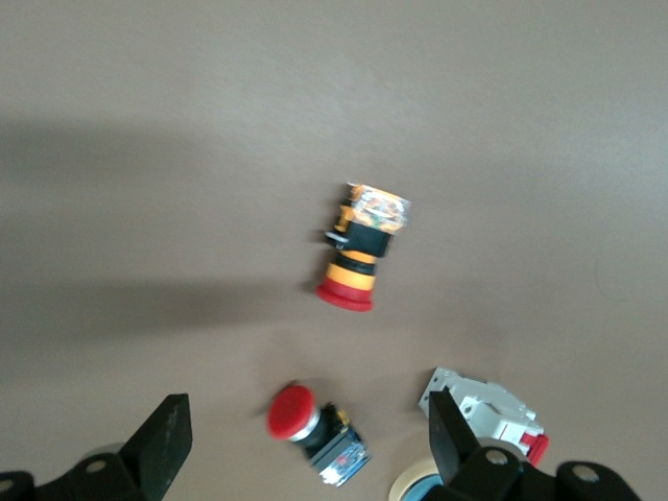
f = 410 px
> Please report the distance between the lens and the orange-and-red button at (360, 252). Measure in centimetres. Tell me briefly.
24.9 cm or so.
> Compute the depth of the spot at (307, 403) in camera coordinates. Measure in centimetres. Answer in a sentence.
I'd say 26.9 cm.
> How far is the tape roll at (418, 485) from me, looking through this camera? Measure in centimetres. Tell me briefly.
33.8 cm or so.
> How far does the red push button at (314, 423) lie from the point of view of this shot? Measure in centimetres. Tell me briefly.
About 26.7 cm from the camera.
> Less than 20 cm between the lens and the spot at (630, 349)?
no
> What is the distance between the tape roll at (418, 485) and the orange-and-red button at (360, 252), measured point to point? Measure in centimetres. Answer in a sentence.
They're about 22.3 cm apart.
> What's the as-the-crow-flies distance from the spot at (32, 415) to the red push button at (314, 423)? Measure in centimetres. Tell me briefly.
Just about 17.0 cm.
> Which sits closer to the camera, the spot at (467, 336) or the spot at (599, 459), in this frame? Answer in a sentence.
Pretty sure it's the spot at (467, 336).
